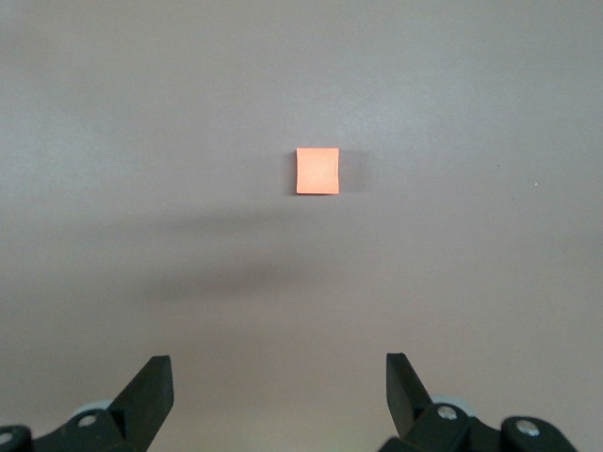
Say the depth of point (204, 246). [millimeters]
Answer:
Around 583 mm.
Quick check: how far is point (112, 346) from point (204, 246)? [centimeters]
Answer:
~24.1 cm
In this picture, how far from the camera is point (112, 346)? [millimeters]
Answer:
It's roughly 614 mm from the lens.
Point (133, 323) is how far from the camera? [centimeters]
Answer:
60.7 cm from the camera.
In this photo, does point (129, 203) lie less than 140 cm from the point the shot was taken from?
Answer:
yes
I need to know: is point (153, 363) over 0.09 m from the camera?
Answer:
yes
